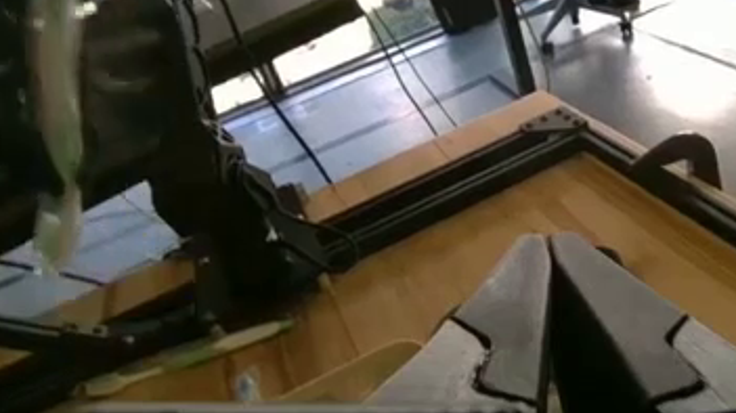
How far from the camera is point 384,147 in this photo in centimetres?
278.8

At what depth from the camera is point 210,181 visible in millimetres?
621

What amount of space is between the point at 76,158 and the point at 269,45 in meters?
0.74

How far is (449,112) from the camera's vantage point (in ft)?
9.38

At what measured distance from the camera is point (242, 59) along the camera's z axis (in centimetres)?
109.7

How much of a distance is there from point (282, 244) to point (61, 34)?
0.34 m

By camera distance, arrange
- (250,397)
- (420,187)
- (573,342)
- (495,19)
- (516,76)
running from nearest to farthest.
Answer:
(573,342), (250,397), (420,187), (516,76), (495,19)

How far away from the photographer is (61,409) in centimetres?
67.1

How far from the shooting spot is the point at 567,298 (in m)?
0.08

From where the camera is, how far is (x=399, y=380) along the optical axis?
64 millimetres

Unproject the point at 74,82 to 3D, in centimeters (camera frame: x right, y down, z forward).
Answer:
(-14.8, -6.5, 37.5)

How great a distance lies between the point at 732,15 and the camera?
9.032 feet

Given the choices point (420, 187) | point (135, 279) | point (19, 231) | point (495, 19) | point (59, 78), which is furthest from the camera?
point (495, 19)

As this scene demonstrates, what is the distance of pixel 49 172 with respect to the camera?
367 millimetres

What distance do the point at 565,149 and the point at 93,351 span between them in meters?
0.49

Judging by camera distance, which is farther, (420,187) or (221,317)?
(420,187)

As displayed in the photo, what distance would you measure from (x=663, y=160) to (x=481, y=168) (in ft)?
0.69

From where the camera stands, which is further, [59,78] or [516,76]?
[516,76]

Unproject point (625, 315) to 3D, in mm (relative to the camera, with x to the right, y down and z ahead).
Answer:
(28, 12, 72)

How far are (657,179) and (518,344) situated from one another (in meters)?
0.60

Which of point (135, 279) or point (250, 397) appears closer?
point (250, 397)

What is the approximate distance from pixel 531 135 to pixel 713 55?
7.228 ft

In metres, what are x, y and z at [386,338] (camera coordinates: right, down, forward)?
(0.019, 0.109, 0.587)
